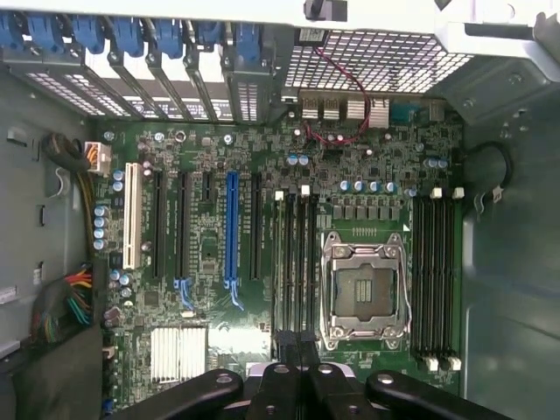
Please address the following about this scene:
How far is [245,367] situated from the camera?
0.30 m

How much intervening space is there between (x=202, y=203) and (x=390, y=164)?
6.76 inches

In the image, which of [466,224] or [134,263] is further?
[466,224]

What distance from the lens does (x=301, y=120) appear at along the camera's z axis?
304mm

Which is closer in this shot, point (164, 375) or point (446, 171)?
point (164, 375)

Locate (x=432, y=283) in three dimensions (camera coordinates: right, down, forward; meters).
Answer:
(0.139, 0.064, 0.312)

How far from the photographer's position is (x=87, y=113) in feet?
0.90

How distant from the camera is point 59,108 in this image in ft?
0.82

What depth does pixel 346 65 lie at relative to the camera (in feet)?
0.75

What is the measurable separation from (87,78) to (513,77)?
253 mm

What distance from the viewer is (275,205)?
0.30m

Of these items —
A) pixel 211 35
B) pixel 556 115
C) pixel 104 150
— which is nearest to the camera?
pixel 211 35

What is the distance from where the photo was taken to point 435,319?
30.9cm

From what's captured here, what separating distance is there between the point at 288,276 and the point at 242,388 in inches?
8.25

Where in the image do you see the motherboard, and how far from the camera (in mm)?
(220, 263), 300 mm

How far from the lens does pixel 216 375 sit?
93mm

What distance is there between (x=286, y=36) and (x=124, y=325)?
260 millimetres

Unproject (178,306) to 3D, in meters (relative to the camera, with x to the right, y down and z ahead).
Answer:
(-0.087, 0.080, 0.297)
